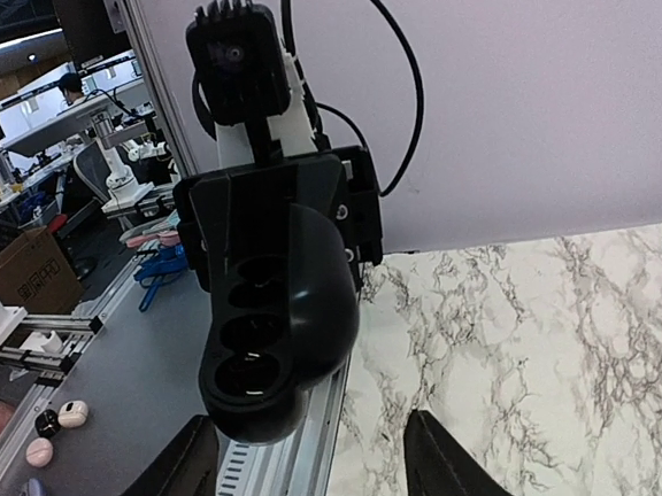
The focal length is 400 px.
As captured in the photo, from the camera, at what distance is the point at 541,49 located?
0.503m

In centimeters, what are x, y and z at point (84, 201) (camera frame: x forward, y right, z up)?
(320.9, -231.1, 42.4)

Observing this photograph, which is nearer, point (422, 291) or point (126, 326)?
point (422, 291)

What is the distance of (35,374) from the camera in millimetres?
590

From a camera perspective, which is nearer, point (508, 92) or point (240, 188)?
point (240, 188)

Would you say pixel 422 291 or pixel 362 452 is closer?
pixel 362 452

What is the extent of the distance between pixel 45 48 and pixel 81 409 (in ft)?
16.542

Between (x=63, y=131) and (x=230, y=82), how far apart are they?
2.618 feet

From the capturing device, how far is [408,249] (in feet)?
2.448

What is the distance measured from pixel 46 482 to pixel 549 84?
3.163 feet

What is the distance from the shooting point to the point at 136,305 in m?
0.722

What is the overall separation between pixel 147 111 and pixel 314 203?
79.9 cm

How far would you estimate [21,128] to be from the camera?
270.0cm

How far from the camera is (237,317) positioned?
99mm

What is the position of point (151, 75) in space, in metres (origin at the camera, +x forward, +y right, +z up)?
(0.603, -0.315, 0.304)

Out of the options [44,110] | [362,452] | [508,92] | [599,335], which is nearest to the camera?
[362,452]

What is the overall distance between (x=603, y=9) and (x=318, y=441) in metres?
0.734

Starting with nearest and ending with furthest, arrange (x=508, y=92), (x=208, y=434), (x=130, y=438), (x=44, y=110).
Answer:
(x=208, y=434)
(x=130, y=438)
(x=508, y=92)
(x=44, y=110)

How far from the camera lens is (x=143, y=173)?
1243 mm

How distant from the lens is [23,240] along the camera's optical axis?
2107 millimetres

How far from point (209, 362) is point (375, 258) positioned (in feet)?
0.458

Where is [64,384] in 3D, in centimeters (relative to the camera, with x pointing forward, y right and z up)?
(55.6, -46.0, -24.4)

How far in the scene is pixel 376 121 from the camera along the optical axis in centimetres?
61.9
